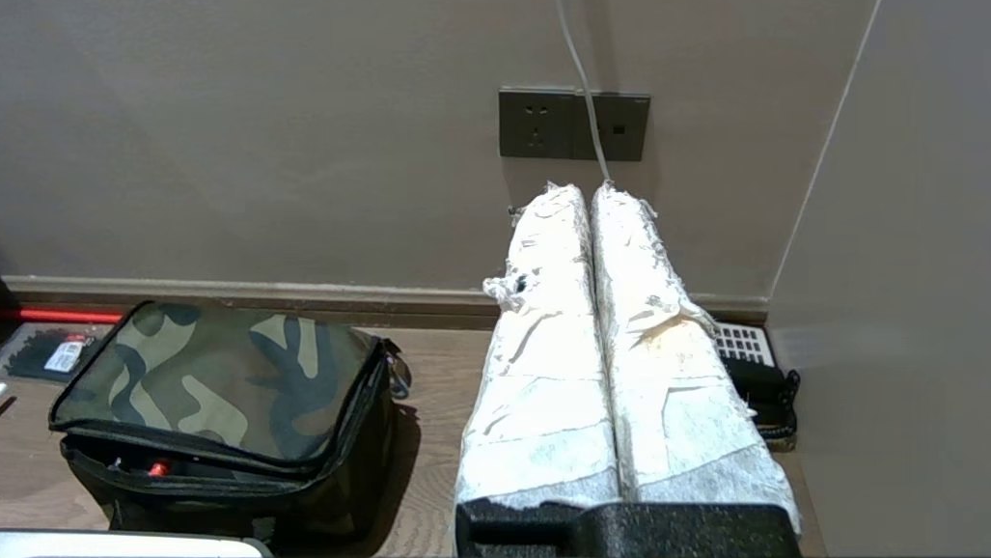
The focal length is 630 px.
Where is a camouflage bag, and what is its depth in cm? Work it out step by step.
Position in the image: (221, 374)
Edges: (57, 397), (416, 456)
Span in the image = √((416 - 57)² + (456 - 397)²) = 364 px
Real span ≈ 41.0 cm
Depth = focal length · real span / span in the image = 630 · 41.0 / 364 = 71.0 cm
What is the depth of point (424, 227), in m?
0.881
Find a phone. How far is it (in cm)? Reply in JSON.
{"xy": [758, 374], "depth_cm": 85.4}
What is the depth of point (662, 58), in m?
0.711
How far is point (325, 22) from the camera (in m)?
0.691
